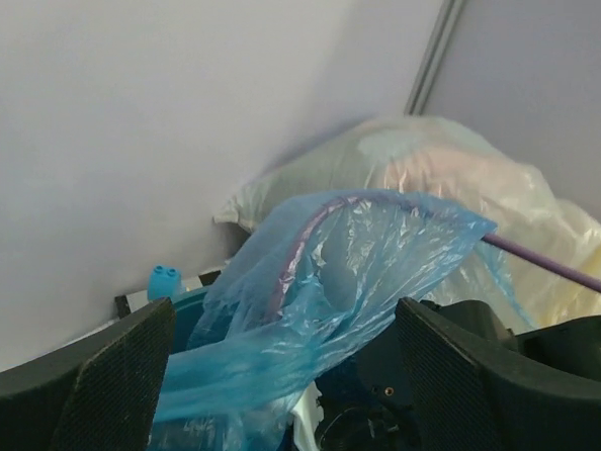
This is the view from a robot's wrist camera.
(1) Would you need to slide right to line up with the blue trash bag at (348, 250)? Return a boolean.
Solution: True
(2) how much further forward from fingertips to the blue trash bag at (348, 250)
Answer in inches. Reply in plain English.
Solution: Looking down the gripper's axis, the fingertips are behind the blue trash bag at (348, 250) by 2 inches.
